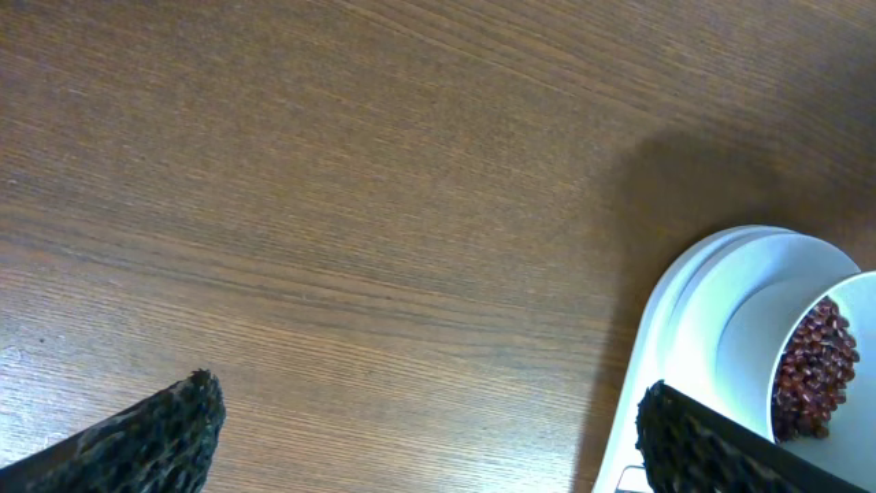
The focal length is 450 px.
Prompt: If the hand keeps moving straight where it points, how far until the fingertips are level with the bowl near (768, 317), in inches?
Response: 4.7 inches

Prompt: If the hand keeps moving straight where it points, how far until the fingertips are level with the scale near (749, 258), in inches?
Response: 6.1 inches

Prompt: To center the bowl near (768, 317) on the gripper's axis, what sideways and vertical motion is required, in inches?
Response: 6.8 inches to the right; 2.4 inches down

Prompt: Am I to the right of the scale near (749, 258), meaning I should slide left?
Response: no

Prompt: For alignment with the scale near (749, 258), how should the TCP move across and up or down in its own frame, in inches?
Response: 7.0 inches to the right; 1.8 inches down

